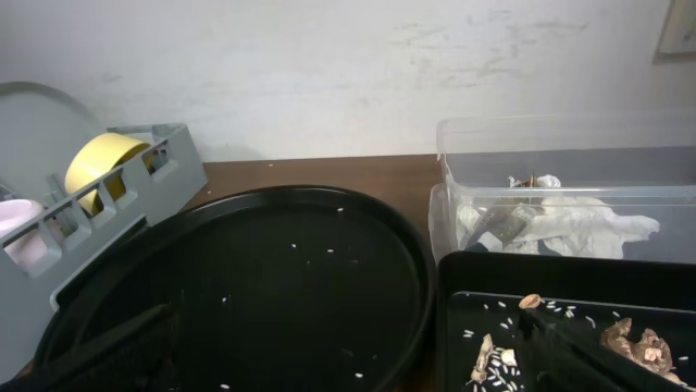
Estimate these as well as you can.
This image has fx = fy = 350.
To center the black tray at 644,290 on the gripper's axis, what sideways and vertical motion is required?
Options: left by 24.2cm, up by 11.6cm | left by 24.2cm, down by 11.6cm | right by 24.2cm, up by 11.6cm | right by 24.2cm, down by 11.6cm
right by 24.2cm, down by 11.6cm
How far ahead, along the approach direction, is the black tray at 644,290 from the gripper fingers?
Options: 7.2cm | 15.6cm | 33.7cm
15.6cm
